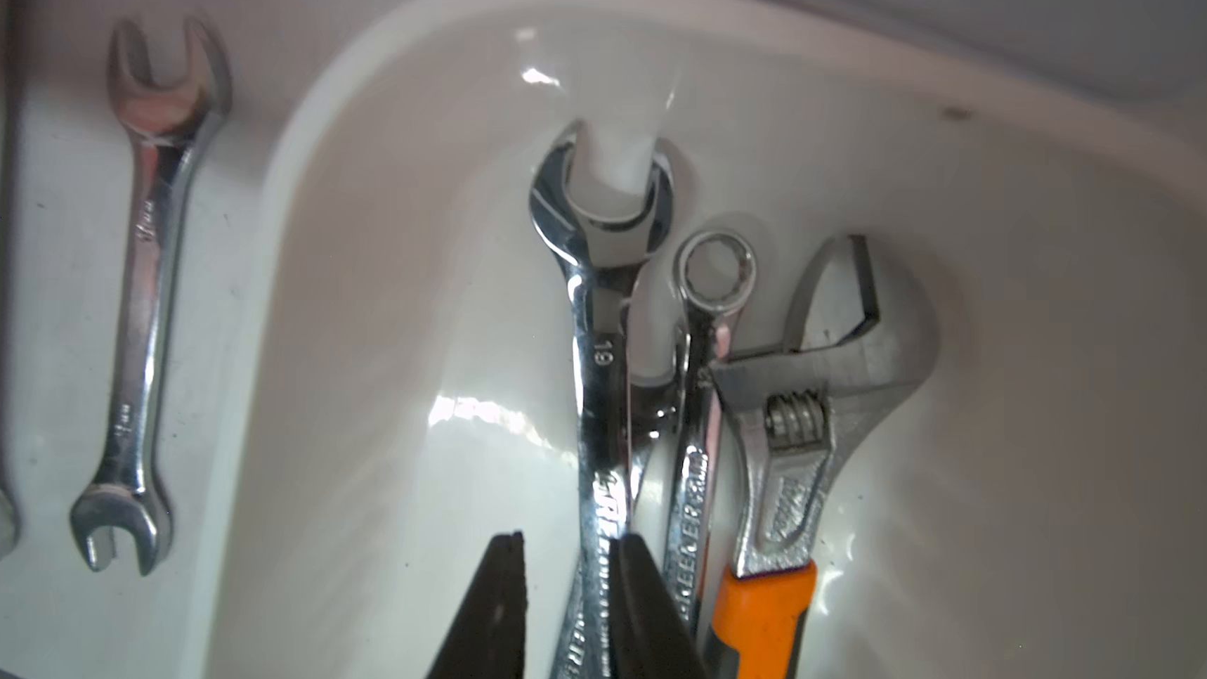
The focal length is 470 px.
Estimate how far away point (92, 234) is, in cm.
15.8
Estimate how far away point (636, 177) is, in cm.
13.3
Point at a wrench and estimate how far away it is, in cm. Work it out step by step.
Position in the image: (171, 120)
Edges: (131, 534), (168, 86)
Size in the image = sqrt((168 - 131)**2 + (534 - 86)**2) = 450 px
Real size ~ 14.6 cm
Distance from the camera = focal length * real size / size in the image = 470 * 14.6 / 450 = 15.2 cm
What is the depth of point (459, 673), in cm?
6.1
